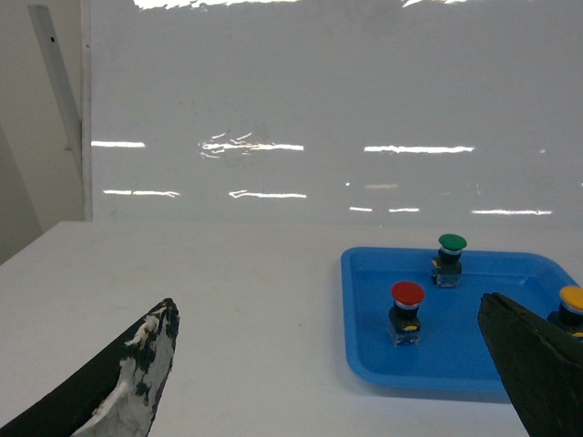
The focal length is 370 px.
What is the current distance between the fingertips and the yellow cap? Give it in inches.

17.6

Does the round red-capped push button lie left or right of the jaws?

right

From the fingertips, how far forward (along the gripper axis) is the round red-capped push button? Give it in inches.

9.9

